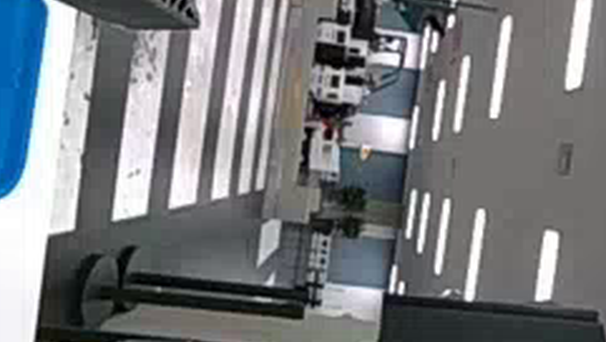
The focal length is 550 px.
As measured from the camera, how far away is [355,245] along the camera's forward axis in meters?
12.380

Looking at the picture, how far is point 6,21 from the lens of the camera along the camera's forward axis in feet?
1.099

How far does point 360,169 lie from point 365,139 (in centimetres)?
70.1

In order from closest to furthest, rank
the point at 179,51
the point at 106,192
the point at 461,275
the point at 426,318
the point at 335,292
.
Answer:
1. the point at 426,318
2. the point at 106,192
3. the point at 179,51
4. the point at 461,275
5. the point at 335,292

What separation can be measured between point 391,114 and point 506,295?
25.537 ft

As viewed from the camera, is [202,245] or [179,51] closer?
[179,51]

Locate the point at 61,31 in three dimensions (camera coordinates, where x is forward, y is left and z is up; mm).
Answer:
(510, 204, 120)

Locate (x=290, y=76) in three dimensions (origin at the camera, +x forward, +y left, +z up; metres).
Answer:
(6.930, 0.128, 1.170)

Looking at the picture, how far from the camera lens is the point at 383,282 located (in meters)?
12.045

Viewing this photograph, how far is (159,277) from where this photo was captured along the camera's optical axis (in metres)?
2.553

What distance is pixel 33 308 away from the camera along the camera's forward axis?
1.724 feet

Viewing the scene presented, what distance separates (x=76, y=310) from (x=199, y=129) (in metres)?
1.599

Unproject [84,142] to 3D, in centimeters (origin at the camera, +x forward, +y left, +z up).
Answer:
(220.1, 80.5, 10.6)

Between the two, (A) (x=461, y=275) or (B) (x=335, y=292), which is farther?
(B) (x=335, y=292)

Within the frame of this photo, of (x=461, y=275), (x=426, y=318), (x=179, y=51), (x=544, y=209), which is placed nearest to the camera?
(x=426, y=318)

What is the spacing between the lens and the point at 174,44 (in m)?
2.995

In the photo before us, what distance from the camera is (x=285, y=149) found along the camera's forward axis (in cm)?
696.0

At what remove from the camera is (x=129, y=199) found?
2714 millimetres

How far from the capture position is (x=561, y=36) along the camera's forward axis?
4572 millimetres

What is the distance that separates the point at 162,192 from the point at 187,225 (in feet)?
1.909

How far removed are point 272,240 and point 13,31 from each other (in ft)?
24.309

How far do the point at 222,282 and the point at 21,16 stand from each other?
2.283 metres

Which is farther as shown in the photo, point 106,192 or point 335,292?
point 335,292
